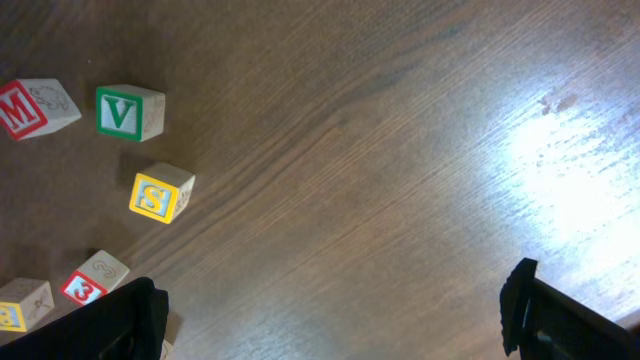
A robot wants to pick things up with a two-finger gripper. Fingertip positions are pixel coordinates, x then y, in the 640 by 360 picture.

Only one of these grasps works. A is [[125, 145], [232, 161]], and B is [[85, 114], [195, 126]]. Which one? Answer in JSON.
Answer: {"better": "B", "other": "slips"}

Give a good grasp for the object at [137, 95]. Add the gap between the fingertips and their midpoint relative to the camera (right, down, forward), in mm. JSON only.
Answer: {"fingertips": [[132, 161], [153, 55]], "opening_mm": 79, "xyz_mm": [-124, -48, 228]}

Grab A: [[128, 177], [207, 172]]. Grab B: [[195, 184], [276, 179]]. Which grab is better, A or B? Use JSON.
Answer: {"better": "A", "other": "finger_hits_object"}

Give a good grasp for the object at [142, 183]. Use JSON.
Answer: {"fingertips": [[151, 220], [199, 157]]}

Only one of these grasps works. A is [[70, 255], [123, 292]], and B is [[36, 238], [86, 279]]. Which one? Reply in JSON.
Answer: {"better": "A", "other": "finger_hits_object"}

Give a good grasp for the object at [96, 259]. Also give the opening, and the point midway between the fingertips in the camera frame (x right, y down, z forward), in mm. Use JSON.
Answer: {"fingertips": [[77, 253], [126, 292]], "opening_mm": 52, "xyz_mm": [-184, 81, 276]}

